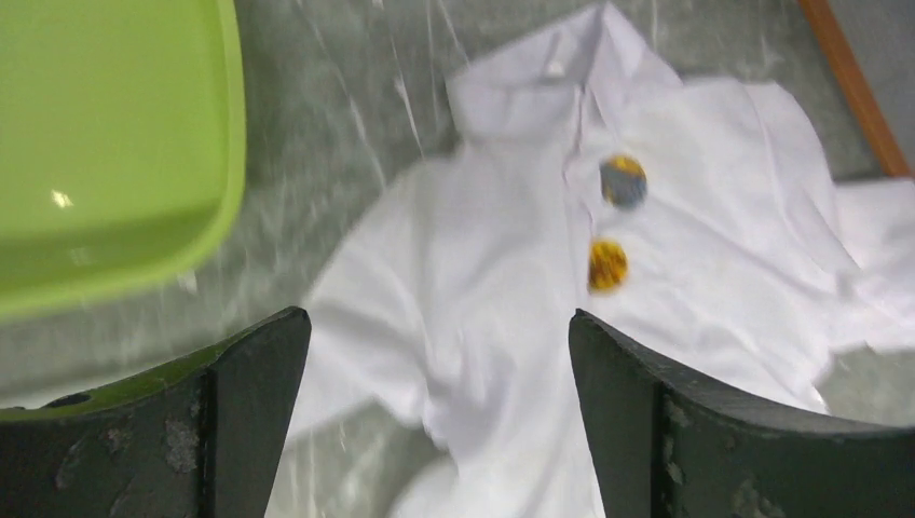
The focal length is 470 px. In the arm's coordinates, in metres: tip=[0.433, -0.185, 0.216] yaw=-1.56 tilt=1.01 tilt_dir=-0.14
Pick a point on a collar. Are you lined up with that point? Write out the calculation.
Collar: at (586, 56)
Where the gripper would land if lowered straight down: (383, 312)
Offset right in the image ≈ 0.157 m
Offset up in the image ≈ 0.211 m
Image right, in the arm's axes = (cos(yaw), sin(yaw)) = (cos(-1.56), sin(-1.56)) = (0.011, -1.000)
Image up, in the arm's axes = (-sin(yaw), cos(yaw)) = (1.000, 0.011)
Move = offset right × image right + offset up × image up = 0.157 × (0.011, -1.000) + 0.211 × (1.000, 0.011) = (0.213, -0.155) m
Goal = tip + move = (0.433, -0.185) + (0.213, -0.155) = (0.646, -0.340) m
Distance to move = √(0.213² + (-0.155)²) = 0.263 m
Lined up (within 0.02 m)? 0.263 ≥ 0.02, so no
